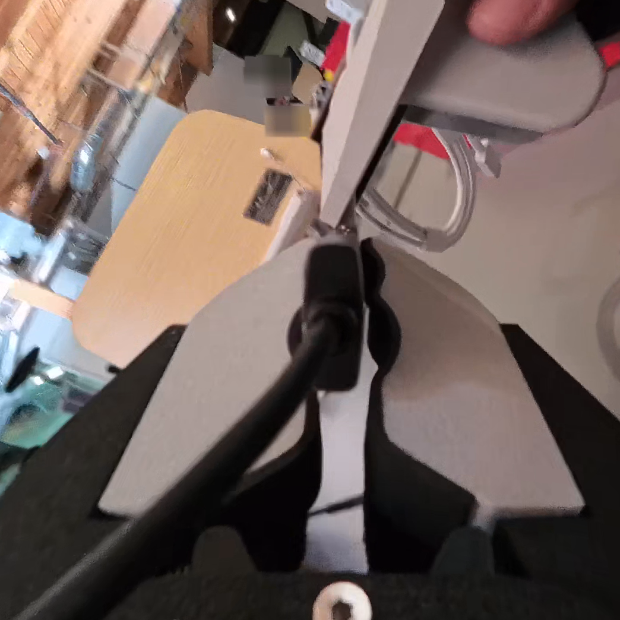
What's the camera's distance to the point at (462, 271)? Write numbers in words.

three hundred seventy-six millimetres

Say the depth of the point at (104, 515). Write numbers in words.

sixty-seven millimetres

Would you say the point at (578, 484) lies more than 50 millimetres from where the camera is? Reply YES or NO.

YES

